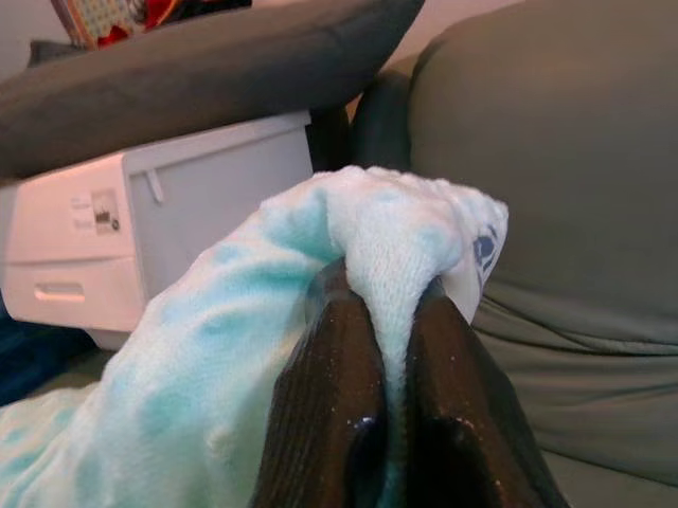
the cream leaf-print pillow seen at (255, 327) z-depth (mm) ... Cream leaf-print pillow not found
pillow (x, y) ... (393, 265)
